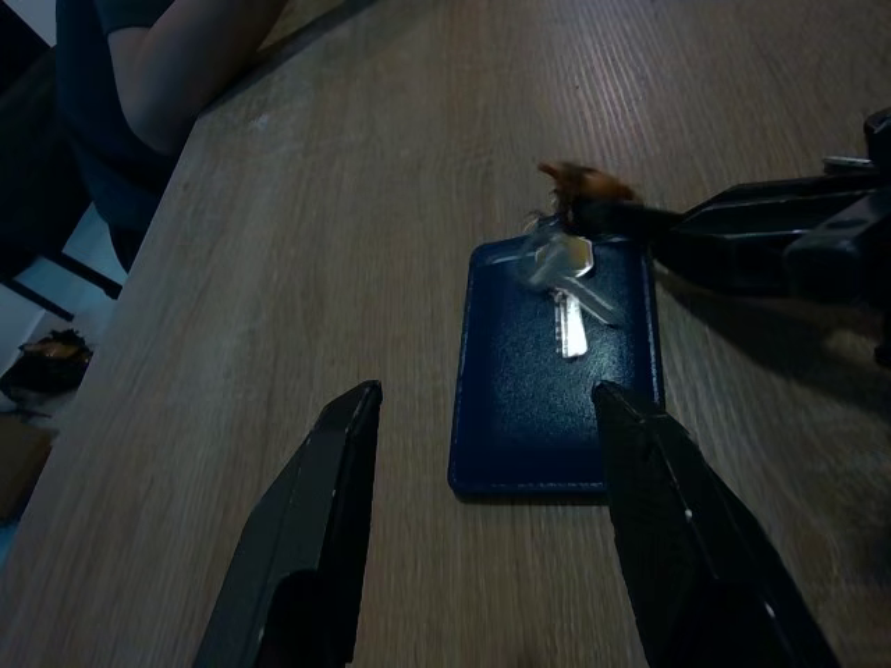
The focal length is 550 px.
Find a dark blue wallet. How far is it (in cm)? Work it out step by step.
Pixel: (524, 425)
Opposite edges: (460, 366), (660, 369)
Size in the image = √((660 − 460)² + (369 − 366)²) = 200 px
True size ≈ 7.5 cm
Depth = focal length × true size / size in the image = 550 × 7.5 / 200 = 20.6 cm
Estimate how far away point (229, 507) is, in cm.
24.0
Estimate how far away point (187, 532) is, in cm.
24.3
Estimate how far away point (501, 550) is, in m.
0.179
